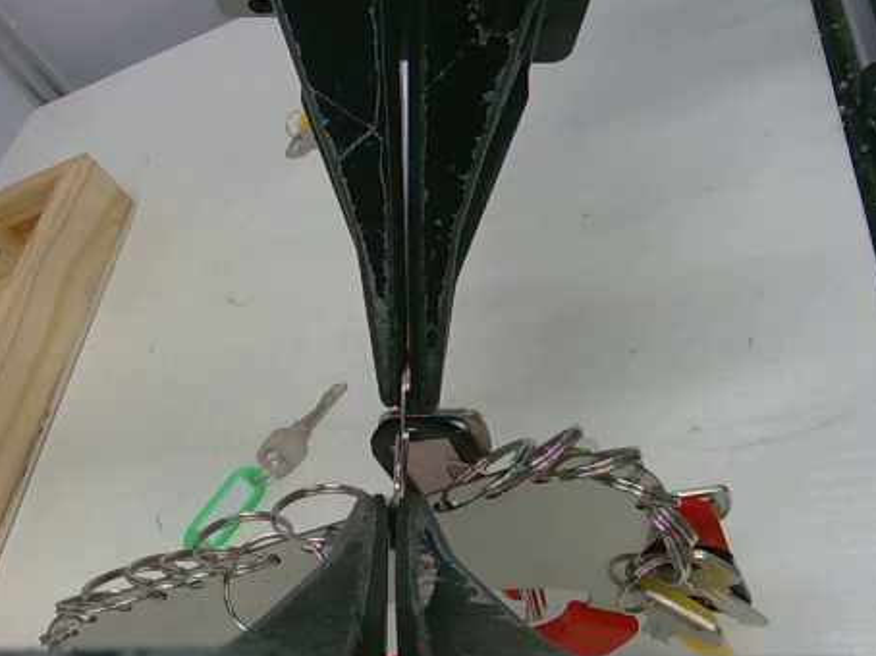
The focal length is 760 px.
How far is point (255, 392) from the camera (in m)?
0.374
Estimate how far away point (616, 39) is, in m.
0.403
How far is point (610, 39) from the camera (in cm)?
40.5
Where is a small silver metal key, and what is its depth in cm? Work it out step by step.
Position in the image: (284, 448)
Edge pixels: (265, 469), (347, 387)
Size in pixels = sqrt((347 - 265)^2 + (469 - 387)^2) = 116 px
Physical size ≈ 5.2 cm
Depth = focal length * physical size / size in pixels = 760 * 5.2 / 116 = 34.1 cm
